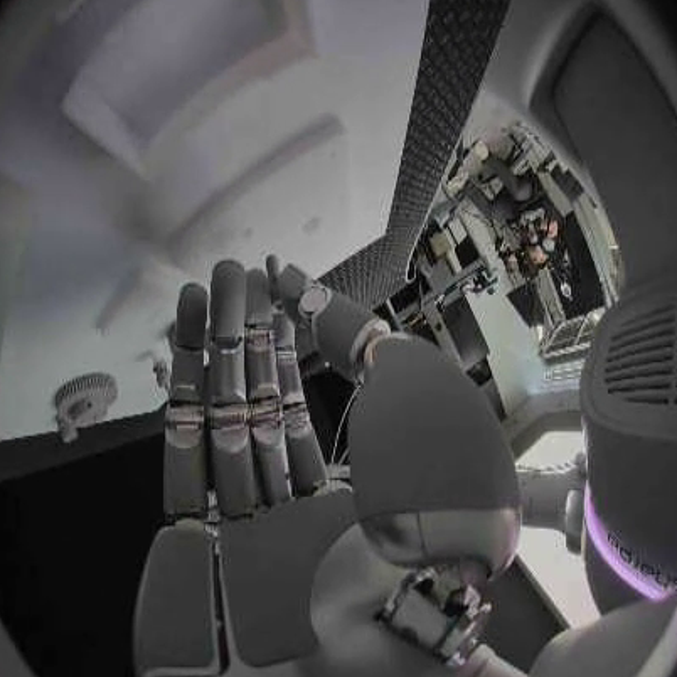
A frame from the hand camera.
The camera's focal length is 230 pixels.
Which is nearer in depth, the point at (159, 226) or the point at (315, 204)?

The point at (159, 226).

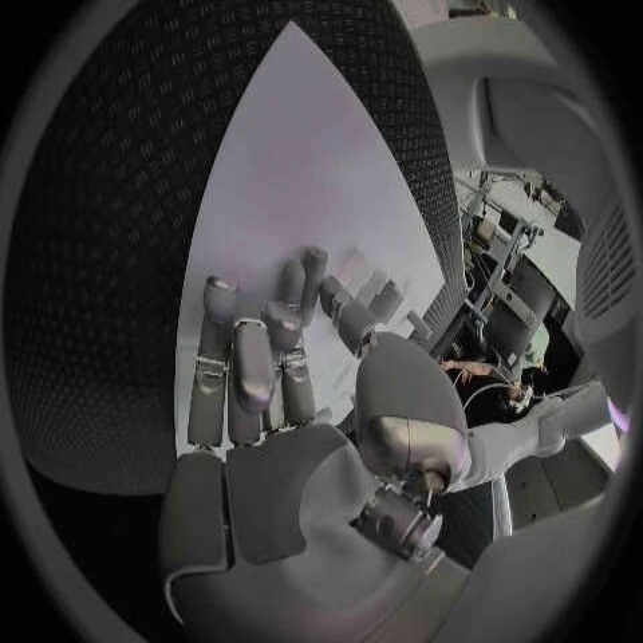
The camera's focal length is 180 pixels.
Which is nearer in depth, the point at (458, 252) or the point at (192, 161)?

The point at (192, 161).

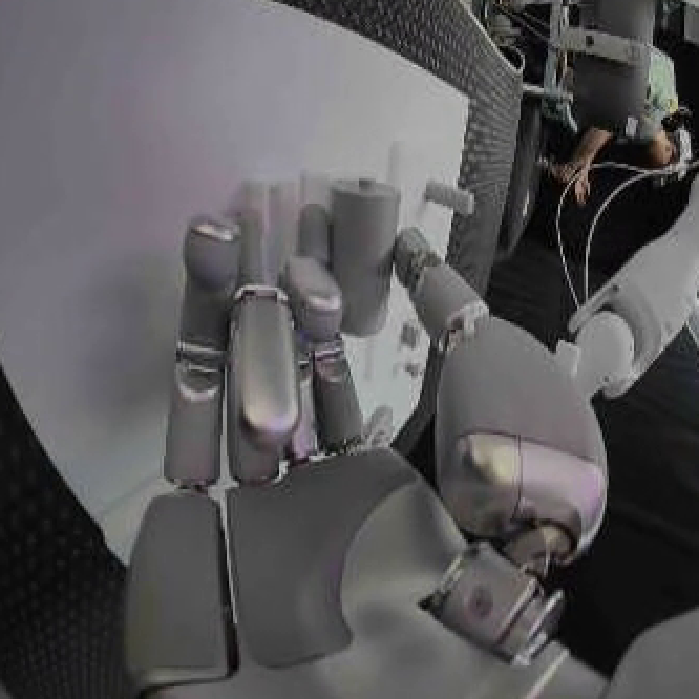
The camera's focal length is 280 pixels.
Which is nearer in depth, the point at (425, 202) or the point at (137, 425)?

The point at (137, 425).

